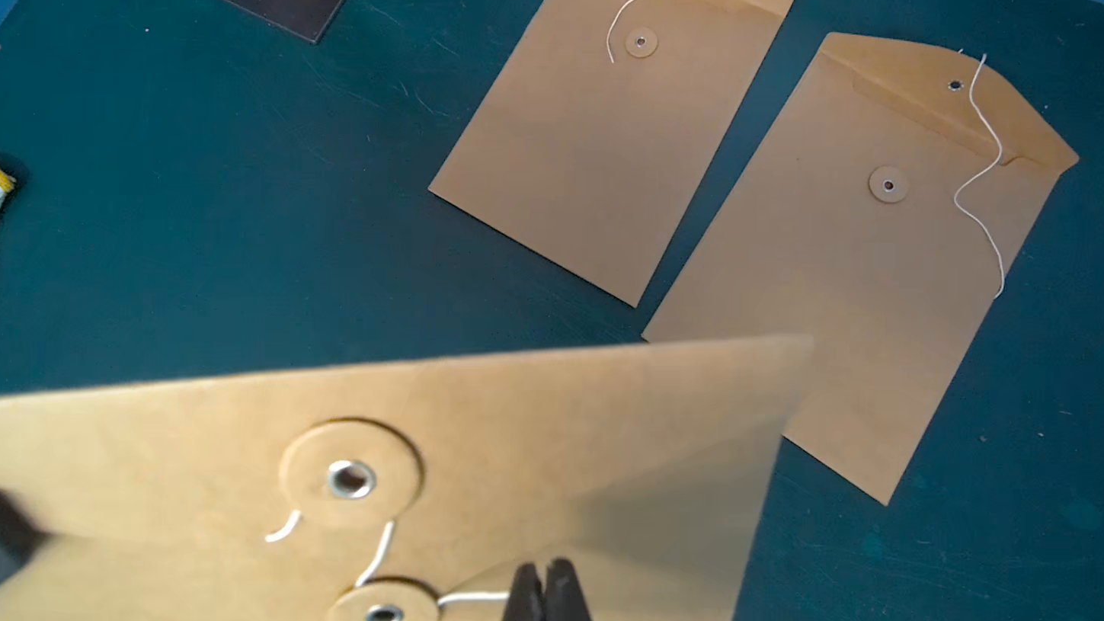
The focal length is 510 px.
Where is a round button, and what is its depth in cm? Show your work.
Position in the image: (383, 616)
Edges: (327, 616), (440, 616)
Apparent size = 440 - 327 = 113 px
Real size ≈ 2.4 cm
Depth = focal length · real size / apparent size = 510 · 2.4 / 113 = 10.8 cm
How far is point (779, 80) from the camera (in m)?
0.38
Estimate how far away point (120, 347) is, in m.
0.39
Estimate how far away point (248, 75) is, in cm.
43.1
